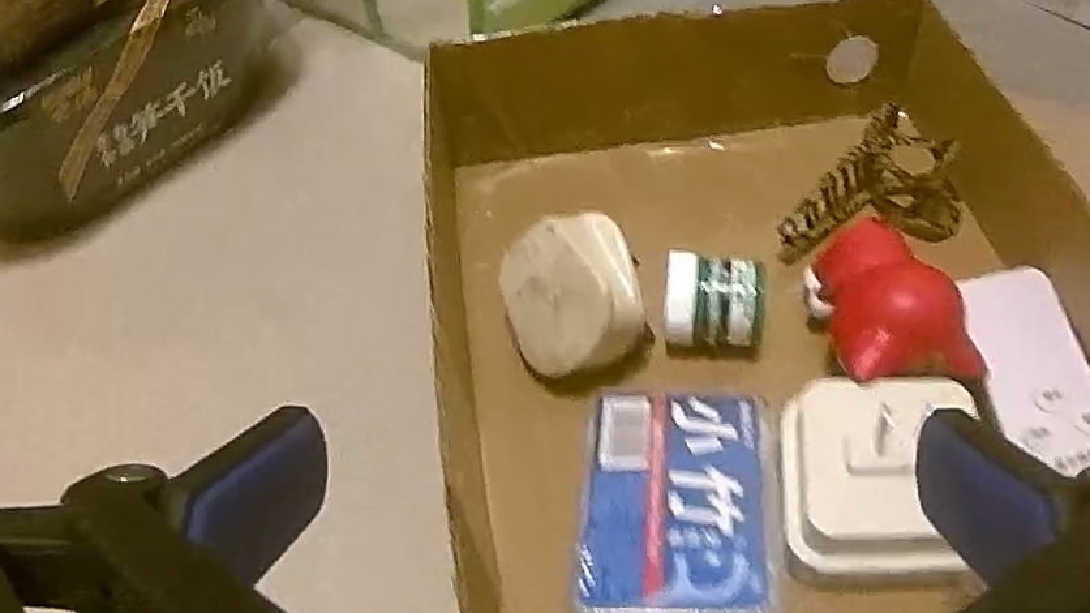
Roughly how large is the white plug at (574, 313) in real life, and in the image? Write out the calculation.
True size ≈ 5.3 cm
Opposite edges: (553, 217), (588, 375)
Size in the image = √((588 − 553)² + (375 − 217)²) = 162 px
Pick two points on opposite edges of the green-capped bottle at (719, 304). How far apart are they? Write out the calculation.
True size ≈ 3.3 cm
Opposite edges: (664, 301), (765, 307)
Size in the image = √((765 − 664)² + (307 − 301)²) = 101 px
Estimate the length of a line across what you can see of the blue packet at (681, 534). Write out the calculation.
True size ≈ 5.1 cm
Opposite edges: (576, 539), (770, 530)
Size in the image = √((770 − 576)² + (539 − 530)²) = 194 px
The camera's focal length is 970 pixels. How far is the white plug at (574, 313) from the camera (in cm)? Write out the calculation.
Depth = focal length × true size / size in the image = 970 × 5.3 / 162 = 31.7 cm
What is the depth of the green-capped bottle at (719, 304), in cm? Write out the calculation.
Depth = focal length × true size / size in the image = 970 × 3.3 / 101 = 31.7 cm
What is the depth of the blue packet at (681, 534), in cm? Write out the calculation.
Depth = focal length × true size / size in the image = 970 × 5.1 / 194 = 25.5 cm
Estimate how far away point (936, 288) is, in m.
0.303
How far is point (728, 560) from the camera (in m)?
0.235
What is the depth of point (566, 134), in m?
0.409
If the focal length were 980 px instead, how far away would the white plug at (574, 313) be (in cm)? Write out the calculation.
Depth = focal length × true size / size in the image = 980 × 5.3 / 162 = 32.1 cm
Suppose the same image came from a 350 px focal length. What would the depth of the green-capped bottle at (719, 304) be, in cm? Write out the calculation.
Depth = focal length × true size / size in the image = 350 × 3.3 / 101 = 11.4 cm
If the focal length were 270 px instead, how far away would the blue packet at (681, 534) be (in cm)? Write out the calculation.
Depth = focal length × true size / size in the image = 270 × 5.1 / 194 = 7.1 cm
